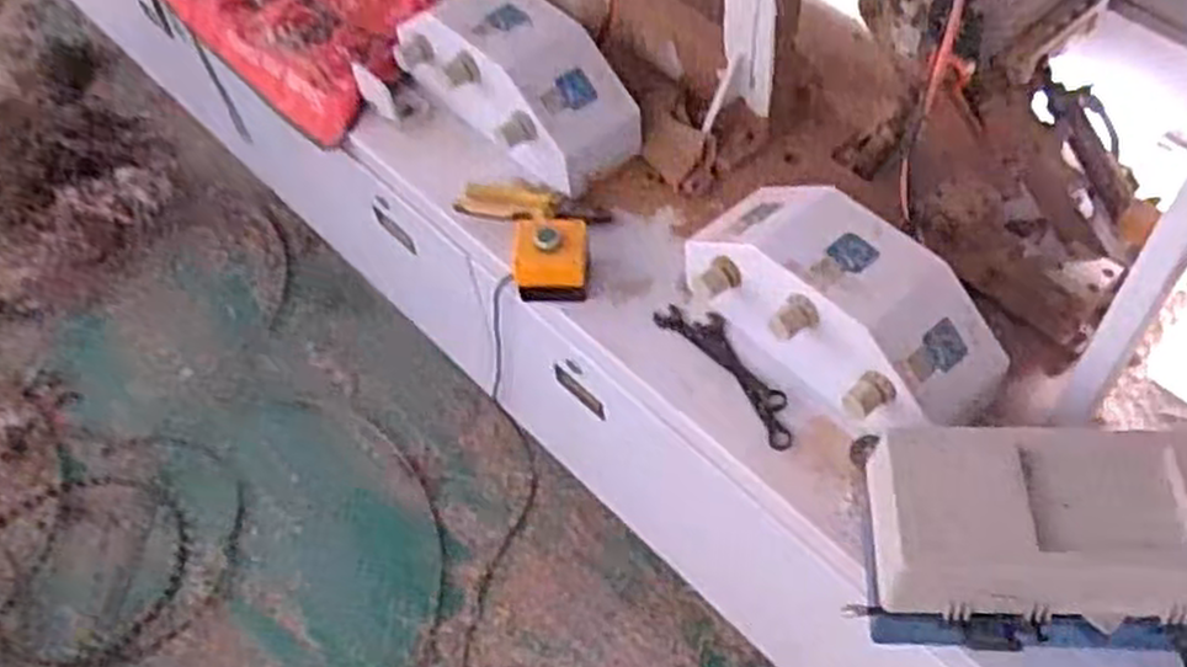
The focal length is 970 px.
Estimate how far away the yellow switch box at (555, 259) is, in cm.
110.3
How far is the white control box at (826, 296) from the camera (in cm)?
100.3
